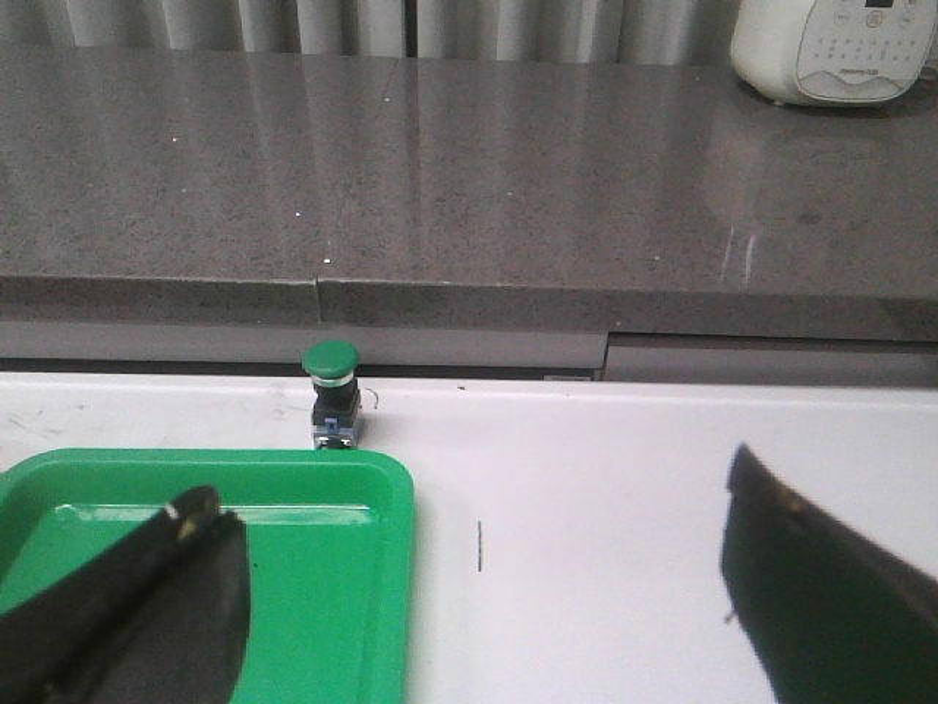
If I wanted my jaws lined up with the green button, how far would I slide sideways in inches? 3.7in to the left.
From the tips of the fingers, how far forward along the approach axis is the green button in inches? 13.9in.
